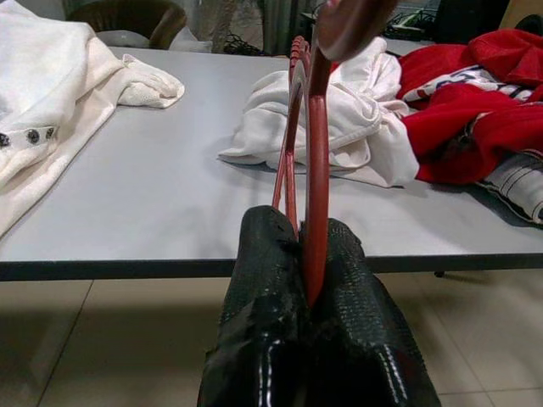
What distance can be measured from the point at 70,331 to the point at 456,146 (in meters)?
1.038

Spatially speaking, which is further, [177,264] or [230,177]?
[230,177]

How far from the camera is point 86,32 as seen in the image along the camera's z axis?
1.440 ft

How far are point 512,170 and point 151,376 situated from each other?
0.889 meters

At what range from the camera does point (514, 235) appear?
0.913ft

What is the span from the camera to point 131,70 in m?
0.484

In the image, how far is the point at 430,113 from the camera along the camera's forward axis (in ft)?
1.049

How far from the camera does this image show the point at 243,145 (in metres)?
0.317

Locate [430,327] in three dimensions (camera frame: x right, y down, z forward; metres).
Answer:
(0.486, 0.391, 1.058)

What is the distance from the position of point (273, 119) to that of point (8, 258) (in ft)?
0.721

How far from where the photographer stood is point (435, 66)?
50.0cm

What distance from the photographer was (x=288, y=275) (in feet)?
0.207

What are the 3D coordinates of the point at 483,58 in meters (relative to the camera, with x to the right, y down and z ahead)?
(0.264, -0.178, 0.430)

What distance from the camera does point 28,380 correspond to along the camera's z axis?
83.2cm

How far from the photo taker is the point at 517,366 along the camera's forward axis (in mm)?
964

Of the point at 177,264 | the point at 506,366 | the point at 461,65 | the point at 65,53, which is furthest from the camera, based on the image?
the point at 506,366

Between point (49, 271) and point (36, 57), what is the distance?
26.1 cm

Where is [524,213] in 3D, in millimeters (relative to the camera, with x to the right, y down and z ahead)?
(215, 11, 293)

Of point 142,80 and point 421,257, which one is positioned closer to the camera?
point 421,257

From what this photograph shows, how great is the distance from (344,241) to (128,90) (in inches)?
17.86

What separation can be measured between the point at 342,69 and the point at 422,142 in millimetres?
311

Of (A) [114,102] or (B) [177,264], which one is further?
(A) [114,102]

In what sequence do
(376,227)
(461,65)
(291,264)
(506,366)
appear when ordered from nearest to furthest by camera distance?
(291,264)
(376,227)
(461,65)
(506,366)
